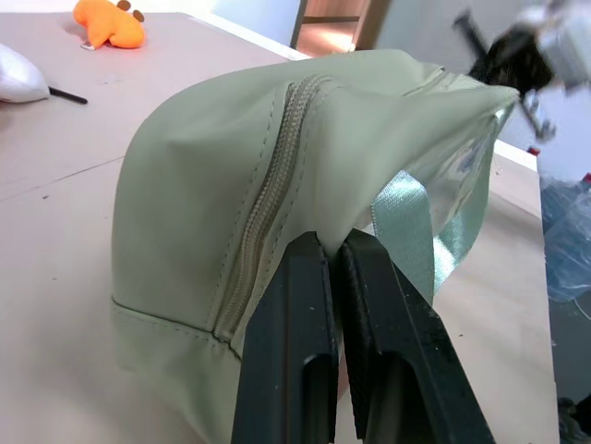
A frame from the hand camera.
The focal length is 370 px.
1. Which is nearer to the camera, would you say: the zipper at (263, 208) or the orange plush toy at (109, 22)?
The zipper
2. Please tell me the depth of the spot at pixel (57, 114) as seen from the camera. Report lengths in centimetres.
~33.8cm
3. How far does the camera sit from the green pouch at (213, 185) in centimetres?
~11.1cm
4. From the camera's viewpoint, is the spot at pixel (223, 97) closer in than the spot at pixel (255, 339)? Reply YES or NO.
NO
5. Depth estimate for the spot at pixel (343, 262), please. Report lengths in centimetres.
~7.9cm
6. Determine whether the spot at pixel (334, 99) is located at a distance greater than 7.5cm from the camera. Reply YES or NO.
YES
7. Say the depth of the spot at pixel (243, 144). Report lengths in centimetres.
~10.5cm
